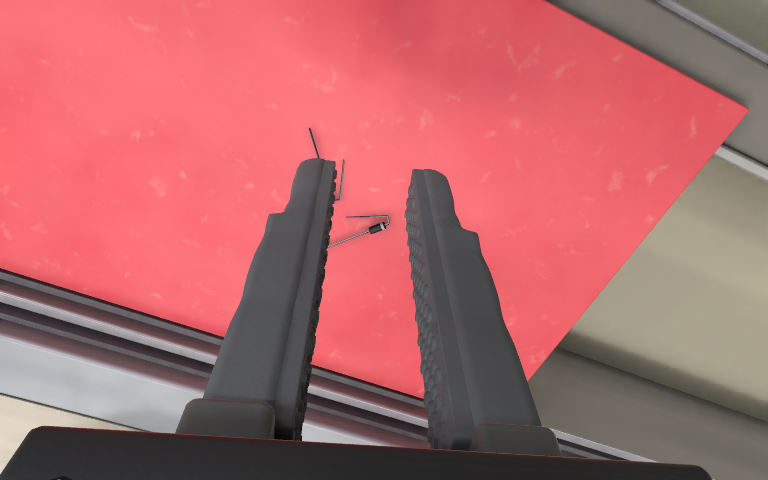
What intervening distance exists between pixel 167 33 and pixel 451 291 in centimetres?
17.1

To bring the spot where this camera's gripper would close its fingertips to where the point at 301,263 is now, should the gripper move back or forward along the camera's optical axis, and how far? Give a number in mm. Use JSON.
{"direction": "back", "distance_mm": 57}

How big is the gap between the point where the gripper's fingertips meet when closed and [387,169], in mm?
78

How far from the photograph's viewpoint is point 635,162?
9.58 inches

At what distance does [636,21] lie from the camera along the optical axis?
0.217 m

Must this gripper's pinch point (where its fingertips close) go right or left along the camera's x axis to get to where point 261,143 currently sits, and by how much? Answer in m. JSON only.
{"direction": "left", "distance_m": 0.051}

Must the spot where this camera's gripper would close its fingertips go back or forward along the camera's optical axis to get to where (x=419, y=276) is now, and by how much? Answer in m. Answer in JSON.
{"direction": "back", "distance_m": 0.039}

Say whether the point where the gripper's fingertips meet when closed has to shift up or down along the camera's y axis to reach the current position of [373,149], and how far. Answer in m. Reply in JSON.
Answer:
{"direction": "up", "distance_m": 0.024}

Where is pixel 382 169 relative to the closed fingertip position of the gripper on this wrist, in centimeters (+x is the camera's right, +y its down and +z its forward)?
(0.3, -1.6, 7.6)

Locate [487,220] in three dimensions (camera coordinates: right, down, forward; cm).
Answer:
(5.1, -1.0, 25.8)

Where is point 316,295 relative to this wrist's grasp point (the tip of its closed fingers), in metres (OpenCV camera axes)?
(-0.010, 0.028, -0.059)

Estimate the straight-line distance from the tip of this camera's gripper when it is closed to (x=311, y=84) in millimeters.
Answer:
79

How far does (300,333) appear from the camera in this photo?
9.3 centimetres

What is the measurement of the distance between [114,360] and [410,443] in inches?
6.73

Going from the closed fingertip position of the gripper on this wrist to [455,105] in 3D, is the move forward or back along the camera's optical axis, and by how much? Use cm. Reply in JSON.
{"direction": "forward", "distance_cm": 6.1}

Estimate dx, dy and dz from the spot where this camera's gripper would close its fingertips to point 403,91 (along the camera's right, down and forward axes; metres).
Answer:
(0.012, -0.047, 0.057)

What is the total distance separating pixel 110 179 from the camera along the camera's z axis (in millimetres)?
244

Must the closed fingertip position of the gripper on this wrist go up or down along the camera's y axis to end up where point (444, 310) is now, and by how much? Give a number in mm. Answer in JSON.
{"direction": "down", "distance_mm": 30}

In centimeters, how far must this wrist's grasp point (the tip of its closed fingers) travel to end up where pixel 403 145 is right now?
7.6

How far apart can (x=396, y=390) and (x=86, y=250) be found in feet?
0.614
